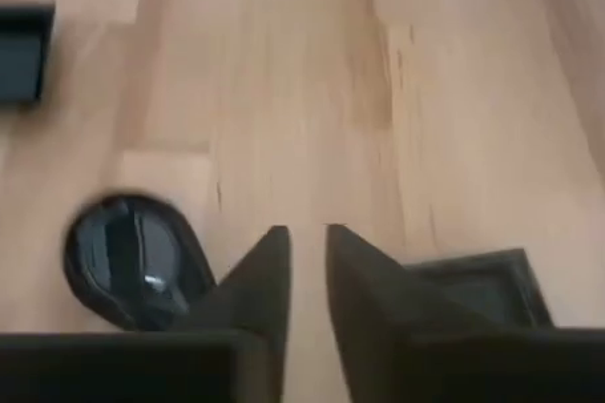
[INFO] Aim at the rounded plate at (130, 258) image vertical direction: down
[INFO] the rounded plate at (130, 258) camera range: 17 centimeters
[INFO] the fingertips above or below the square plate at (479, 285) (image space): above
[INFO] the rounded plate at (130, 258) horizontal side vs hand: left
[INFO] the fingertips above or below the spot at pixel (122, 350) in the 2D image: above
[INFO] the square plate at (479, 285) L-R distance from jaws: 8 centimeters to the right
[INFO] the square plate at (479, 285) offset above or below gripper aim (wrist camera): 6 centimeters down
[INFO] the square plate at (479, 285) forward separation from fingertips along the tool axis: 6 centimeters
